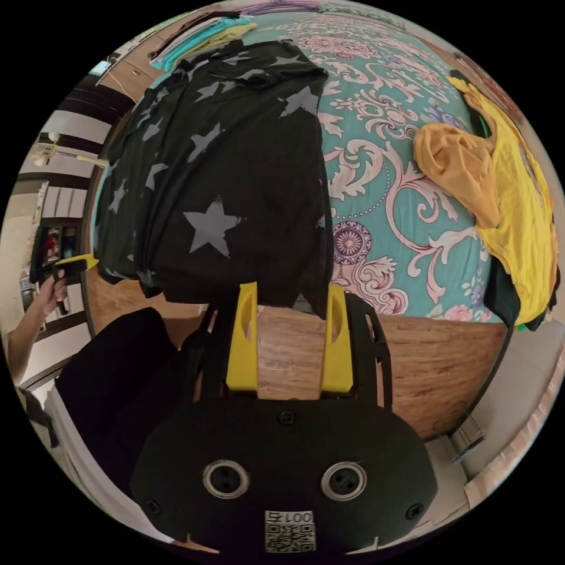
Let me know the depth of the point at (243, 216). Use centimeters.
Roughly 18.8 centimeters.
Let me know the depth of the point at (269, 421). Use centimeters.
Roughly 4.3 centimeters.
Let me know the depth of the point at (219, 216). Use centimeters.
Roughly 19.1 centimeters.
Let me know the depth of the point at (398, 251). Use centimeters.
Roughly 17.2 centimeters.
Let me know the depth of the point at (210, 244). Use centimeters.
Roughly 20.1 centimeters.
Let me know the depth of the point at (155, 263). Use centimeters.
Roughly 21.7 centimeters.
